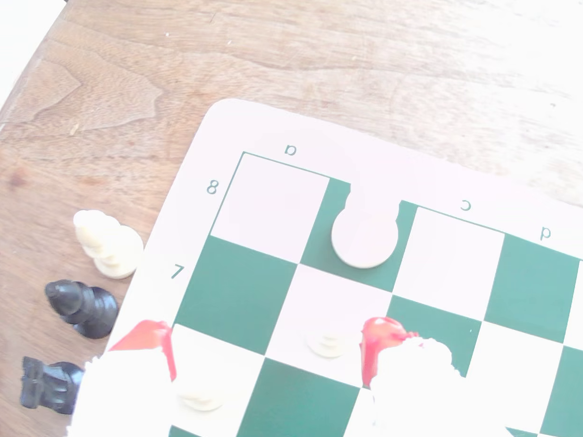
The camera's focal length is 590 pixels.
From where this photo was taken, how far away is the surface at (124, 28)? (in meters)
Around 0.266 m.
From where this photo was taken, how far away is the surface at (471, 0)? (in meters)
Around 0.265 m.
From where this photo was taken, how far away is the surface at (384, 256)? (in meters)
Around 0.220 m.
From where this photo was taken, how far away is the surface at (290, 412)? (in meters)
Around 0.205 m.
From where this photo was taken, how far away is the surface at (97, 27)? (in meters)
Around 0.268 m.
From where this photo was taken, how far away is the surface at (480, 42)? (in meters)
Around 0.256 m.
